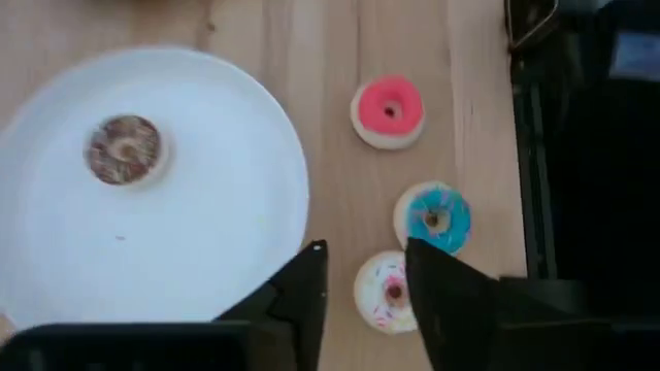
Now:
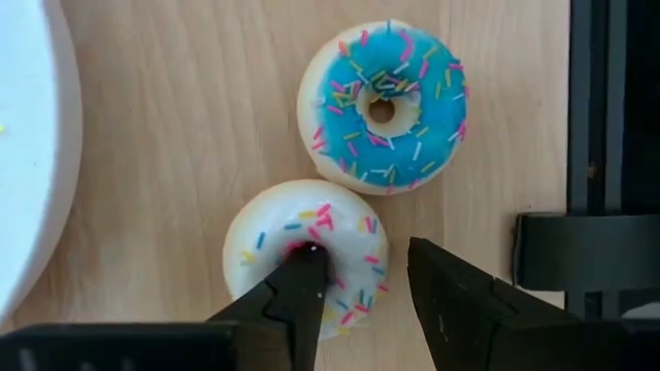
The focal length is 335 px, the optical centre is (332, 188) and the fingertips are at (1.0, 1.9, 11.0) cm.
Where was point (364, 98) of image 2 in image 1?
[425, 216]
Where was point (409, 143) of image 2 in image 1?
[446, 236]
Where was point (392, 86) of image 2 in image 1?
[438, 211]
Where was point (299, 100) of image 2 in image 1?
[396, 216]
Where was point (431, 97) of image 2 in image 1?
[455, 216]
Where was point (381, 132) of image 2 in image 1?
[433, 230]
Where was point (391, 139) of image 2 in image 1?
[438, 234]
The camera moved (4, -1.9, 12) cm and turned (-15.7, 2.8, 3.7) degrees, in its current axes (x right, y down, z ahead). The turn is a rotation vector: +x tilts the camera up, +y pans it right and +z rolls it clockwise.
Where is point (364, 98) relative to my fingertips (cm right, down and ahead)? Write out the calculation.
Match in image 1: (425, 216)
Lens distortion: small
Without the rotation = (425, 216) rotated by (15.7, -2.8, -3.7) degrees = (408, 118)
Disparity in x = 408 - 364 = 44 px
Pixels from centre = 408 - 332 = 76 px
Depth = (focal length * move right - pixels from centre * move ahead) / disparity = (335 * 4 - 76 * 12) / 44 = (1340 - 912) / 44 = 428 / 44 = 9.7 cm
Right of the camera = (x - centre x) * depth / focal length = (364 - 332) * 9.7 / 335 = 0.9 cm
Down from the camera = (y - centre y) * depth / focal length = (98 - 188) * 9.7 / 335 = -2.6 cm
From the fingertips = (right, down, depth) - fingertips = (0.9, -2.6, 9.7) - (1.0, 1.9, 11.0) = (-0.1, -4.5, -1.3) cm
Would closing now pinch that exact spot? no
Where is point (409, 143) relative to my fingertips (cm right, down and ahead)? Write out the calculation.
Match in image 1: (446, 236)
Lens distortion: small, but the point shifts too little to triangulate reliably
Depth ~ 9.2 cm
Right of the camera = (x - centre x) * depth / focal length = (409 - 332) * 9.2 / 335 = 2.1 cm
Down from the camera = (y - centre y) * depth / focal length = (143 - 188) * 9.2 / 335 = -1.2 cm
From the fingertips = (right, down, depth) - fingertips = (2.1, -1.2, 9.2) - (1.0, 1.9, 11.0) = (1.1, -3.1, -1.8) cm
Would closing now pinch that exact spot? no
